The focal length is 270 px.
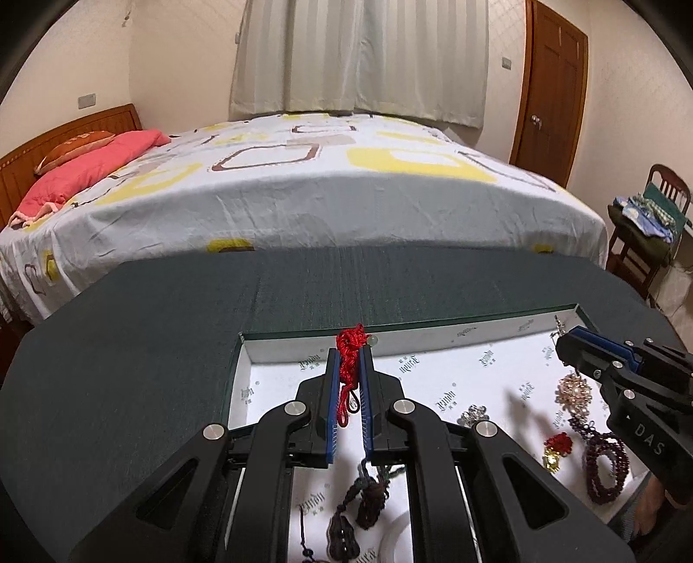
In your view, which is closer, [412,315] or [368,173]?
[412,315]

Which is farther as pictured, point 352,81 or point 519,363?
point 352,81

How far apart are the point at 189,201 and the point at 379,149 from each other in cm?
38.9

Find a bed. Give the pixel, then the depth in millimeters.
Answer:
(303, 190), 360 millimeters

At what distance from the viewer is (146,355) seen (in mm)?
201

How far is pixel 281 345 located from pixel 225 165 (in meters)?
0.436

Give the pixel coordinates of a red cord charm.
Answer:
(349, 347)

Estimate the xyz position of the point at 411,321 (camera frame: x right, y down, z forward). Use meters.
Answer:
(0.063, 0.032, 0.268)

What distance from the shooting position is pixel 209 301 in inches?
10.66

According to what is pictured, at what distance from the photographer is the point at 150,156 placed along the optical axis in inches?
29.19

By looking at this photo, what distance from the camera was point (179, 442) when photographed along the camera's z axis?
144mm

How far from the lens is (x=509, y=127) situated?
4.885 ft

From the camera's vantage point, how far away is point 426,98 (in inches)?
51.88

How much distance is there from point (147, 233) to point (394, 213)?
0.418m

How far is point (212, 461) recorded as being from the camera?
4.9 cm

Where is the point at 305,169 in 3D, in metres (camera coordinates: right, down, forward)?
(-0.069, -0.185, 0.377)

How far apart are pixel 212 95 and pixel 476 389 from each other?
2003 mm

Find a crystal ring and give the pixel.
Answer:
[474, 416]

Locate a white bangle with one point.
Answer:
(396, 537)

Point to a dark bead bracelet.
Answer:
[604,466]

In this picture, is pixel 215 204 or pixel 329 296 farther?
pixel 215 204

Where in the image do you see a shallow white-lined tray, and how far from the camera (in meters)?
(433, 336), 0.202 meters

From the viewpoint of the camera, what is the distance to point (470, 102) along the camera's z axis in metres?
1.340
